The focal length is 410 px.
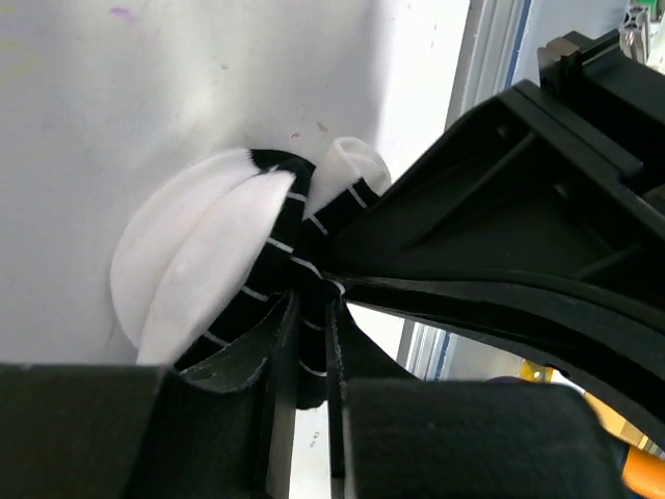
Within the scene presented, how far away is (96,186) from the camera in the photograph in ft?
0.322

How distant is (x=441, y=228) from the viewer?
118 mm

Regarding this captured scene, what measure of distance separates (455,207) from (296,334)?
2.39 inches

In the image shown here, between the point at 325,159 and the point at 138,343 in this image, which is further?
the point at 325,159

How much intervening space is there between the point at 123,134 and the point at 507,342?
0.401ft

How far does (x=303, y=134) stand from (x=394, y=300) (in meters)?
0.068

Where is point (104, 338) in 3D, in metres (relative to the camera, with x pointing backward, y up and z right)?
(-0.111, -0.024, -0.062)

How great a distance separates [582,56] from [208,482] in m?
0.124

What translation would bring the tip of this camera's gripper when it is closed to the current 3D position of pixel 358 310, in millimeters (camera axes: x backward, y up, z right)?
(-72, -14, 21)

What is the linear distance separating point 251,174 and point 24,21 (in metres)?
0.062

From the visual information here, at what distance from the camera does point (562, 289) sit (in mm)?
88

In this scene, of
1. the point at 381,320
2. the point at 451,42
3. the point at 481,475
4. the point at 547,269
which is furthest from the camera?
the point at 381,320

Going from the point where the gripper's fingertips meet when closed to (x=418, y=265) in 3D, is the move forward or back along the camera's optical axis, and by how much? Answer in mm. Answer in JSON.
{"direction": "back", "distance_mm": 32}

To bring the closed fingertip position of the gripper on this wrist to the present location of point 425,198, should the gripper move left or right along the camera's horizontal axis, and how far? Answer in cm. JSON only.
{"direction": "right", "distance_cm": 3.7}

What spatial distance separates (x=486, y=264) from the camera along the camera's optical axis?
106mm

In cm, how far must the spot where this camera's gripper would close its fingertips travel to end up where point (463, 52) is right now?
17.2

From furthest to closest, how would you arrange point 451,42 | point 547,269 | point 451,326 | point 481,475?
point 451,42, point 451,326, point 547,269, point 481,475

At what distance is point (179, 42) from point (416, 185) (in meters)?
0.081

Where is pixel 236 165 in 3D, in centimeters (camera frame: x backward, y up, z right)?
(-12.4, 2.6, -2.9)

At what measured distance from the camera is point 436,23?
197 millimetres

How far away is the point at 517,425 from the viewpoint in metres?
0.032

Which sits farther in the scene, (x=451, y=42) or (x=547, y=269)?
(x=451, y=42)

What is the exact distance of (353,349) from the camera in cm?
9.1

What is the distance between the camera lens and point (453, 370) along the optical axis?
1.278ft

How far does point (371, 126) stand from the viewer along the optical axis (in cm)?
18.0

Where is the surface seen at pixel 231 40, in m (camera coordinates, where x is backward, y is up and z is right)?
(-0.115, 0.060, -0.028)

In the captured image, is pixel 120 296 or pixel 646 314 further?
pixel 120 296
